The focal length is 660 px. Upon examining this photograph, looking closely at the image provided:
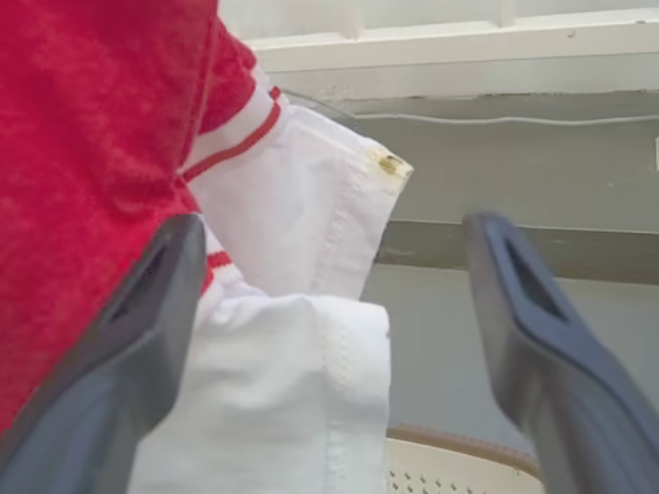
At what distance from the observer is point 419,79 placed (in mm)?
1043

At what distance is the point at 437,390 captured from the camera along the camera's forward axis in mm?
692

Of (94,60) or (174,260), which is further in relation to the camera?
(94,60)

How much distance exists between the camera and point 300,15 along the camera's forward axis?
1070mm

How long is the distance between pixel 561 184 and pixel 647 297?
16.0 centimetres

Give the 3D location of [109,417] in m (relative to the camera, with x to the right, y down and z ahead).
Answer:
(-0.025, 0.019, 0.075)

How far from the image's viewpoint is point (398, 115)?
978 millimetres

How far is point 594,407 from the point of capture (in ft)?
0.248

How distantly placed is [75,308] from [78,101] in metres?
0.044

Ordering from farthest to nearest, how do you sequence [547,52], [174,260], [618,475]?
1. [547,52]
2. [174,260]
3. [618,475]

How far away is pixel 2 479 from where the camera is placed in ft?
0.212

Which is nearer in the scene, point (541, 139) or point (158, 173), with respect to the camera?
point (158, 173)

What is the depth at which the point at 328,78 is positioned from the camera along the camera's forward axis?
104.3 centimetres

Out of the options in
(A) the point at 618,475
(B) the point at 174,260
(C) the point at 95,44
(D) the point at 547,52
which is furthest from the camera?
(D) the point at 547,52

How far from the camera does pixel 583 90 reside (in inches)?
37.44

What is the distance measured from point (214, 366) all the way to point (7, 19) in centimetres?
8.6

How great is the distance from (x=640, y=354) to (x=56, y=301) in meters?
0.645

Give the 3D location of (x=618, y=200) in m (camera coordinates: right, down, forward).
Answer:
(0.323, -0.053, 0.742)

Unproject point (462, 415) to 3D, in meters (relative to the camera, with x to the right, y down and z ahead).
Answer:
(0.129, 0.163, 0.660)

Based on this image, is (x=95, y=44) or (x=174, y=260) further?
(x=95, y=44)

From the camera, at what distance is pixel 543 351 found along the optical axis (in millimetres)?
83

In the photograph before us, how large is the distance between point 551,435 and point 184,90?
93 mm
